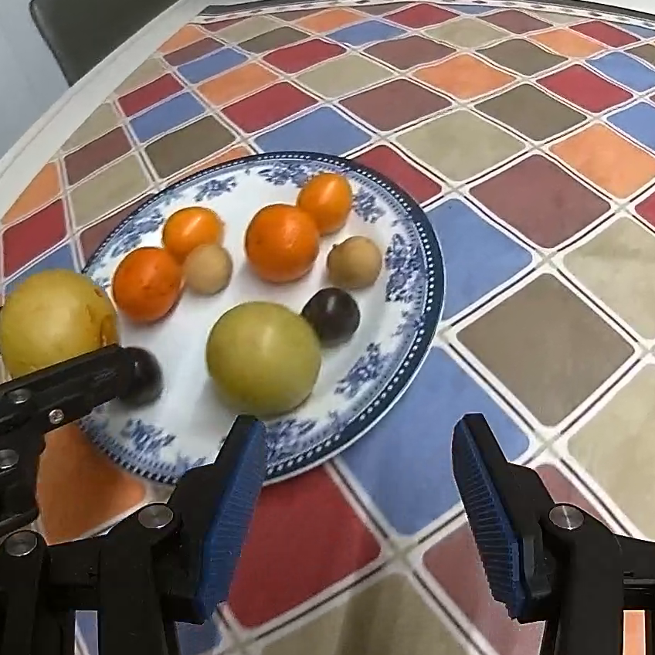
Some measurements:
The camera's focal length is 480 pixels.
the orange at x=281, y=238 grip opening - 4 centimetres
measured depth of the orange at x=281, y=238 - 23 centimetres
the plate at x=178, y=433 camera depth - 20 centimetres
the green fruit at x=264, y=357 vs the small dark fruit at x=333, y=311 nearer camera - The green fruit
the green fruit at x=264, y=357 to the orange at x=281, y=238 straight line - 7 centimetres
